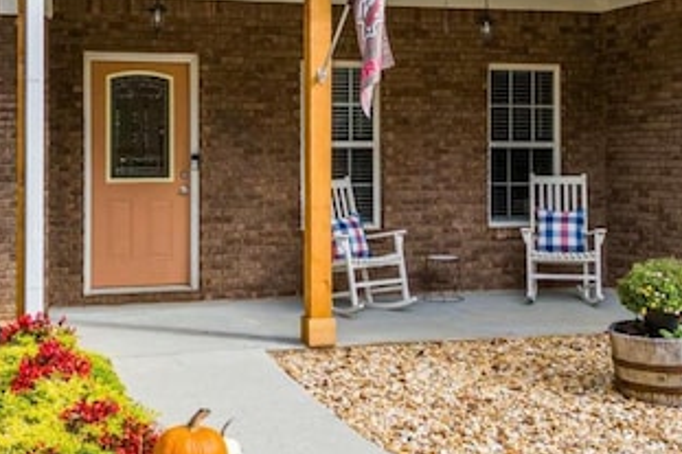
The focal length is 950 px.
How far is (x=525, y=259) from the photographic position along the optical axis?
9198 mm

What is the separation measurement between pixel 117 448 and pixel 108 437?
6 cm

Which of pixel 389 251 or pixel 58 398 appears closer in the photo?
pixel 58 398

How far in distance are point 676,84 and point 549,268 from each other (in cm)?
208

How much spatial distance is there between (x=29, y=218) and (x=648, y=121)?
18.2ft

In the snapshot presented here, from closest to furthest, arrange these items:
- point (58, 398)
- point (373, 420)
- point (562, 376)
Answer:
point (58, 398) → point (373, 420) → point (562, 376)

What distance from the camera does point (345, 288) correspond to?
8.51m

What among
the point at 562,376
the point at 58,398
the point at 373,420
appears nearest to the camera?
the point at 58,398

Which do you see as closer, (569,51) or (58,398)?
(58,398)

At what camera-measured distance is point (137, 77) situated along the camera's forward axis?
7.96m

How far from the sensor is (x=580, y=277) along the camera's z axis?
8594mm

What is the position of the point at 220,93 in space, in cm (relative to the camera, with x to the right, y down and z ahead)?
(-104, -115, 809)

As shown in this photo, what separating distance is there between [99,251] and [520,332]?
3.47 meters

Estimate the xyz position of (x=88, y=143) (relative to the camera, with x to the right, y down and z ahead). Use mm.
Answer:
(-2110, -693, 7784)

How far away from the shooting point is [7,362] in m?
4.84

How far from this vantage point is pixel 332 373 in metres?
5.98

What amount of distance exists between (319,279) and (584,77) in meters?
4.12

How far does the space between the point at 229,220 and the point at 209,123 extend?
0.85m

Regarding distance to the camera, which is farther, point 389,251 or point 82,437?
point 389,251

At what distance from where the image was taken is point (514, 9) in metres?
8.97

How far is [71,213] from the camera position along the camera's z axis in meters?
7.78

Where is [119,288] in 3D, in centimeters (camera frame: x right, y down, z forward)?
(-189, 52, 803)

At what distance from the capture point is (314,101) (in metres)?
6.33
